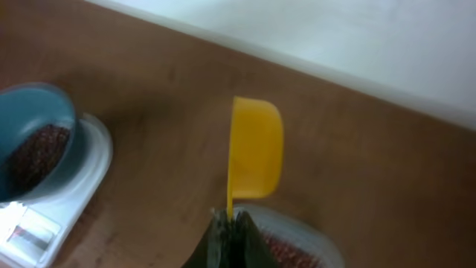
How far sideways must you move the gripper to be aligned with the bowl at (x=33, y=134)? Round it. -> Left: 0.32 metres.
If the end effector travels 0.43 metres straight along where it's pointed, does it stop short of the bowl at (x=33, y=134)? (yes/no) -> No.
